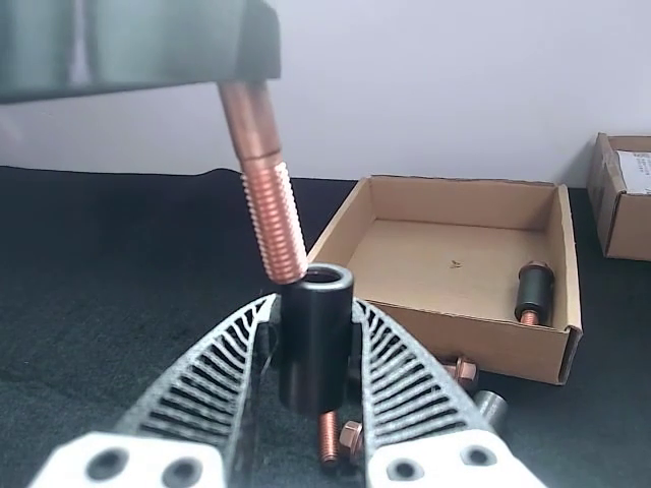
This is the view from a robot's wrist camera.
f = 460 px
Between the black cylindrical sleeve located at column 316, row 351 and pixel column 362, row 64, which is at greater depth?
Between the black cylindrical sleeve located at column 316, row 351 and pixel column 362, row 64, the object deeper in the scene is pixel column 362, row 64.
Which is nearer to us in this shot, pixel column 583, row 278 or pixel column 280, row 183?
Looking at pixel column 583, row 278 and pixel column 280, row 183, the camera sits closer to pixel column 280, row 183.
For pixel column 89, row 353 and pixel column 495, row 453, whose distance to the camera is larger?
Of pixel column 89, row 353 and pixel column 495, row 453, the one with the larger depth is pixel column 89, row 353.
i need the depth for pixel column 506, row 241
Pixel column 506, row 241 is at a depth of 34.2 cm.
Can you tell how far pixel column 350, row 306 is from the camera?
The estimated depth of pixel column 350, row 306 from the camera is 12.0 cm.
